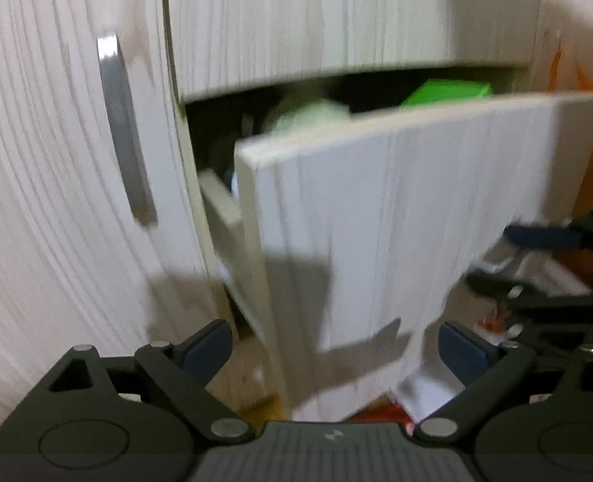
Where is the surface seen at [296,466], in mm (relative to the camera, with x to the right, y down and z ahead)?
(-1, 38, 52)

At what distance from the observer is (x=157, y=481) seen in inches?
1.82

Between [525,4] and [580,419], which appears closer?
[580,419]

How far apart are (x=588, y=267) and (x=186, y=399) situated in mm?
512

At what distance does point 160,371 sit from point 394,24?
0.917 ft

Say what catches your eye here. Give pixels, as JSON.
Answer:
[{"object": "green box", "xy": [448, 89]}, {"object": "vertical handle", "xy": [124, 128]}, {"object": "wooden floor", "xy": [380, 401]}, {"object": "pale wood drawer", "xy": [400, 214]}, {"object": "pale green yarn ball", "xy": [310, 113]}]

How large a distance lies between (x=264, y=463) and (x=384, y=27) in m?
0.285

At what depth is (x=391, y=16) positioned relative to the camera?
0.761ft

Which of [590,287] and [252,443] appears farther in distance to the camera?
[590,287]

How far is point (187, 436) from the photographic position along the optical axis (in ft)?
0.194

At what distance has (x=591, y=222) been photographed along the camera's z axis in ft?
0.514

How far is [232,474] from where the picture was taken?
50mm

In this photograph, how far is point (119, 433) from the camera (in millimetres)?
56

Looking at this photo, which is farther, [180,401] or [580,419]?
[180,401]

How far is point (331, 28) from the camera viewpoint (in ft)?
0.741

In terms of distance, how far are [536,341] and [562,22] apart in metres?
0.410

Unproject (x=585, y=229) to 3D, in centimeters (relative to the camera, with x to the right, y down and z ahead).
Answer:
(16.6, -1.0, 15.5)

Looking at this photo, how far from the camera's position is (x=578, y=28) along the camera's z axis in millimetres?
285
